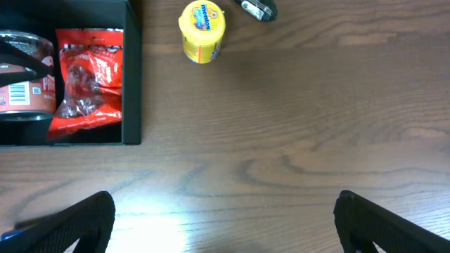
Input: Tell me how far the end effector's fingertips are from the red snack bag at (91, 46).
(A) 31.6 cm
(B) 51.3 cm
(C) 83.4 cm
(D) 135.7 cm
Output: A
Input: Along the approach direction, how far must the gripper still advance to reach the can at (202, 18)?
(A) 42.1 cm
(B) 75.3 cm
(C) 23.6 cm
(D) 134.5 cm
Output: C
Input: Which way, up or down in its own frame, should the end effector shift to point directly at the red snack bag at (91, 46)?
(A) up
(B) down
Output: A
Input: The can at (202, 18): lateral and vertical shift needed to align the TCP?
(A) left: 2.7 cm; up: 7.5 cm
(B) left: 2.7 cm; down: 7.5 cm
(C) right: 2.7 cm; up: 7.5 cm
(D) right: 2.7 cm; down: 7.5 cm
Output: A
